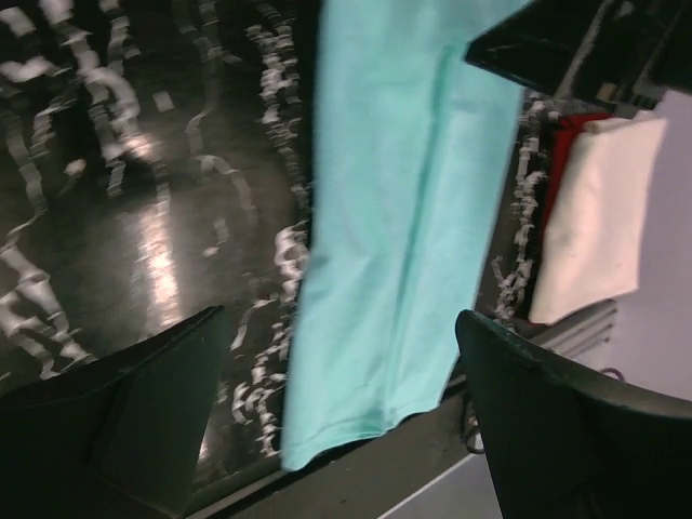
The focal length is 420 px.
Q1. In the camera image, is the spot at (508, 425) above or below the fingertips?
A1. below

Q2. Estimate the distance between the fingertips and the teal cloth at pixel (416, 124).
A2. 0.242 m

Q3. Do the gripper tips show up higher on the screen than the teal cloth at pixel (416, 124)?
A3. no

